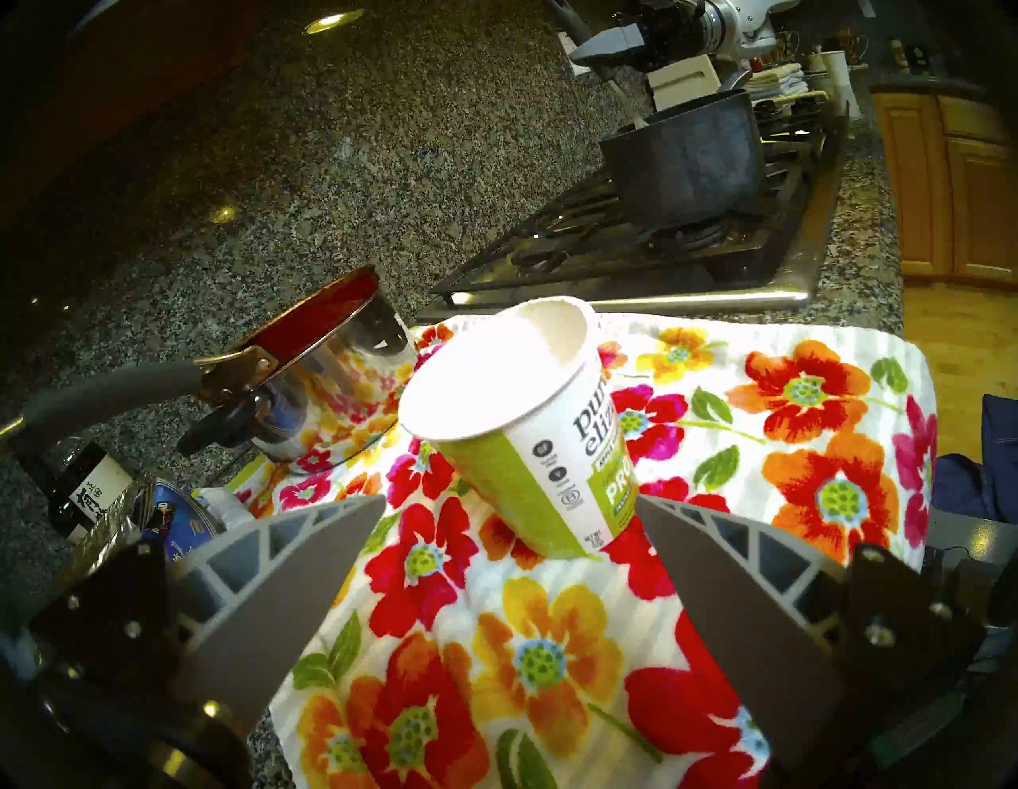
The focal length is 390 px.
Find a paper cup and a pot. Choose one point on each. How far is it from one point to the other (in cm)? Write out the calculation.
Paper cup: pixel (535, 362), depth ≈ 17.8 cm
Pot: pixel (680, 171), depth ≈ 30.3 cm
Gap across the image ≈ 22.0 cm
Depth gap = 30.3 - 17.8 = 12.5 cm
Distance = sqrt(gap across the image^2 + depth gap^2) = sqrt(22.0^2 + 12.5^2) = 25.3 cm
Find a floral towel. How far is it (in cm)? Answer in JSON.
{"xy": [468, 658], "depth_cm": 15.1}
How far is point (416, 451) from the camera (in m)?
0.304
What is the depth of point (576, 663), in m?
0.136
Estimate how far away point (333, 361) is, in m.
0.304
